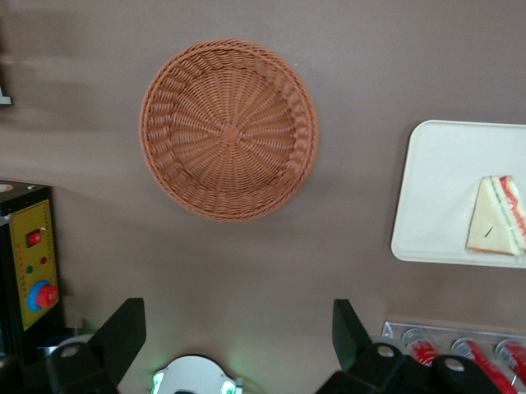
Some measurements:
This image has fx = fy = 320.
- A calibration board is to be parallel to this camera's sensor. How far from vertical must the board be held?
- 74°
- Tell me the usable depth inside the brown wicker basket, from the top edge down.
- 4.3 cm
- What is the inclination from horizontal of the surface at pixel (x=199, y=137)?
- 3°
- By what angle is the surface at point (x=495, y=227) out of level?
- 87°
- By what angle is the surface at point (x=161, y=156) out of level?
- 60°
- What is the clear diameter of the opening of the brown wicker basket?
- 27.5 cm
